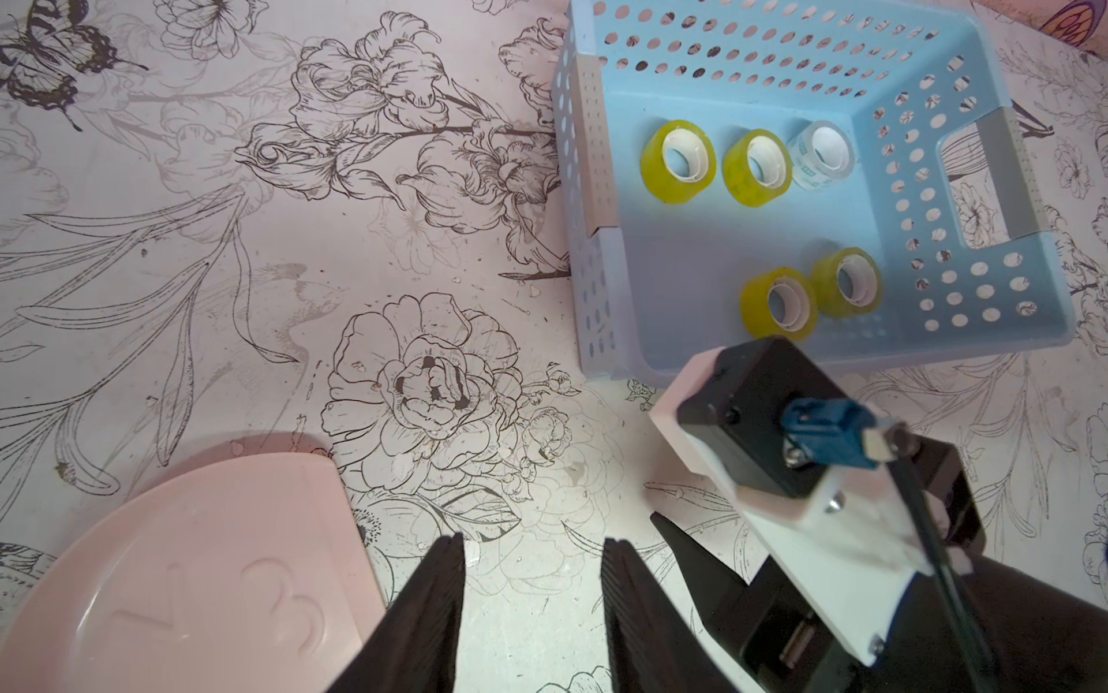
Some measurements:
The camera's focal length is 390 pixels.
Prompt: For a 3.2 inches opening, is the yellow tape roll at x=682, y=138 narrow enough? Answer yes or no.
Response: yes

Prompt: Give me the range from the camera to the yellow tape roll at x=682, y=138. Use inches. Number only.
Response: 10.4

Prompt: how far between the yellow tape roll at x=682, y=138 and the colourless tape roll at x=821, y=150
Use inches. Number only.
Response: 5.3

